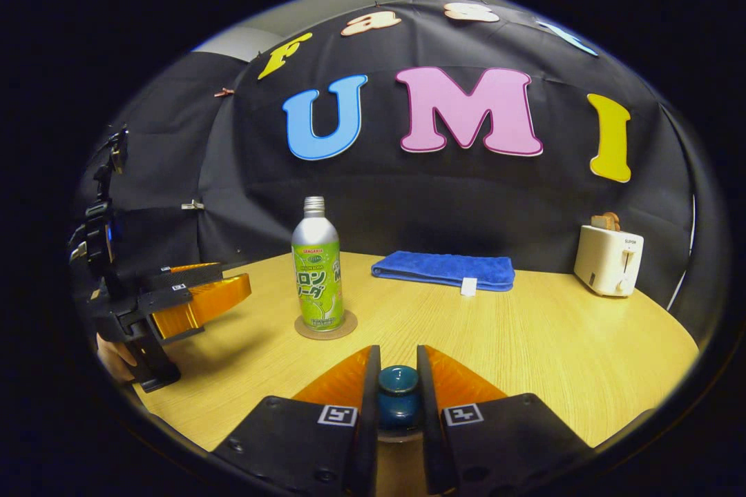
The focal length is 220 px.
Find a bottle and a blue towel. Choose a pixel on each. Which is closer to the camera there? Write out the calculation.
Bottle: at (314, 239), depth ≈ 27.0 cm
Blue towel: at (431, 268), depth ≈ 58.2 cm
Depths: 27.0 < 58.2
Closer to the camera: bottle
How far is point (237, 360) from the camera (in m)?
0.199
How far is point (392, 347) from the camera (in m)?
0.269
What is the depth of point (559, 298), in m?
0.392
